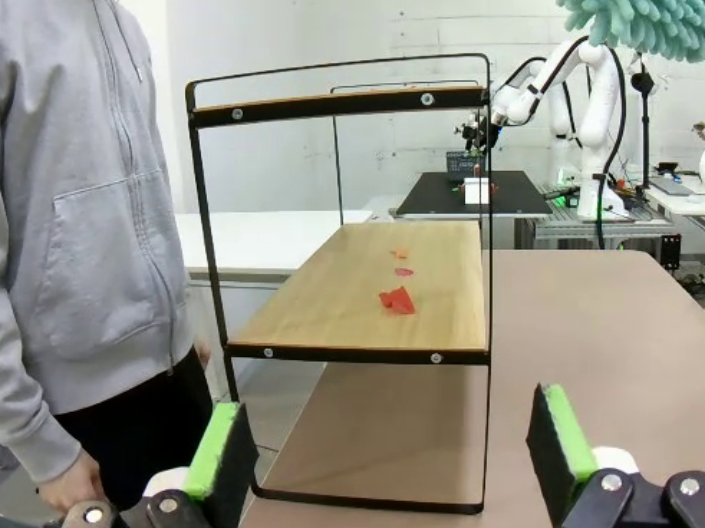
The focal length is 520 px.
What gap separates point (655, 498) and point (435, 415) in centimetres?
48.7

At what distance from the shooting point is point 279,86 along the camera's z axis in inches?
115.97

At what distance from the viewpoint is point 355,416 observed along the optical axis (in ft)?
1.871

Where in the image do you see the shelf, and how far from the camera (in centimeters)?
[378, 286], 49.4 centimeters

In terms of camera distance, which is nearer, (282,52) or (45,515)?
(45,515)

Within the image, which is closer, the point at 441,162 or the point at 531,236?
the point at 531,236

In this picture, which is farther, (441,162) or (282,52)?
(441,162)

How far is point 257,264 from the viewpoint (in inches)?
45.97

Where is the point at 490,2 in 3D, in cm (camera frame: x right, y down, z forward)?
(95.1, -179.3, 317.7)

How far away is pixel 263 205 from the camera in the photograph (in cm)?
278.8

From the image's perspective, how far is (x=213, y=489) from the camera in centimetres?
10.7

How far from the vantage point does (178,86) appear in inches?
75.12

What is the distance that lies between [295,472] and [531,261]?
2.393 feet

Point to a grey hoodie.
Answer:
(48, 187)

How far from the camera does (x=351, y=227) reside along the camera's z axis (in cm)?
73.4

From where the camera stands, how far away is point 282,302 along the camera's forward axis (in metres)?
0.470

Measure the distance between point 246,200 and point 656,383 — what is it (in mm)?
2260

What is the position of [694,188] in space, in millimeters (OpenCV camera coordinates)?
(1653, -354, 2121)

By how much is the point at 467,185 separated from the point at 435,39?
5.040ft
